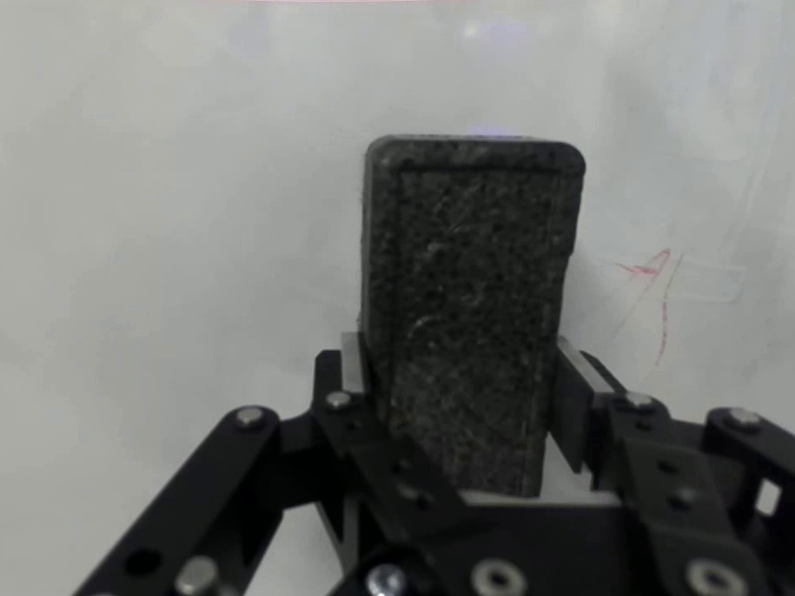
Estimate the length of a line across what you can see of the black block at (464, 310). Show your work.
True span ≈ 5.0 cm
Opposite edges: (361, 298), (558, 321)
Span in pixels = √((558 - 361)² + (321 - 298)²) = 198 px
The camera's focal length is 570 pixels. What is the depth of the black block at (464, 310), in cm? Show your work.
Distance = focal length · true span / span in pixels = 570 · 5.0 / 198 = 14.4 cm
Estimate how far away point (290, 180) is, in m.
0.18
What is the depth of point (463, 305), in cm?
14.1
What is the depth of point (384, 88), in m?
0.18
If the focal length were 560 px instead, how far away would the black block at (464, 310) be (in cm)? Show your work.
Distance = focal length · true span / span in pixels = 560 · 5.0 / 198 = 14.1 cm
